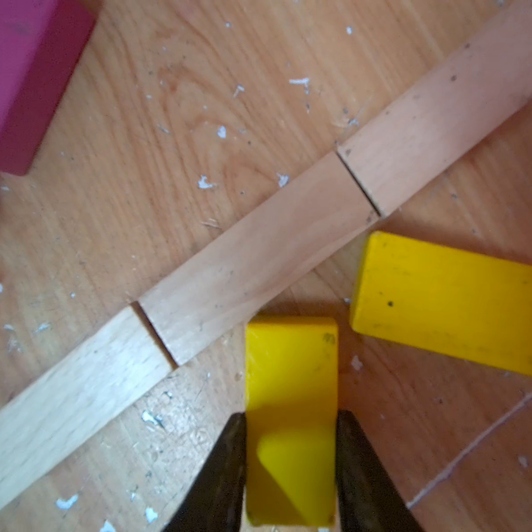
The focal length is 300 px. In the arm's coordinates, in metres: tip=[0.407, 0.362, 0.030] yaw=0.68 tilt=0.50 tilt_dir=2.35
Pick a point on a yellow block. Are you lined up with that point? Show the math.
Yellow block: at (290, 364)
Spot straight below the gripper: (294, 429)
Gap right in the image ~ -0.001 m
Gap up in the image ~ 0.021 m
Image right, in the arm's axes = (cos(yaw), sin(yaw)) = (cos(0.68), sin(0.68)) = (0.778, 0.629)
Image up, in the arm's axes = (-sin(yaw), cos(yaw)) = (-0.629, 0.778)
Move = gap right * image right + gap up * image up = -0.001 * (0.778, 0.629) + 0.021 * (-0.629, 0.778) = (-0.014, 0.016) m
Target = tip + move = (0.407, 0.362) + (-0.014, 0.016) = (0.393, 0.378) m
Distance to move = sqrt((-0.014)**2 + 0.016**2) = 0.021 m
Lined up (within 0.02 m)? 0.021 >= 0.02, so no
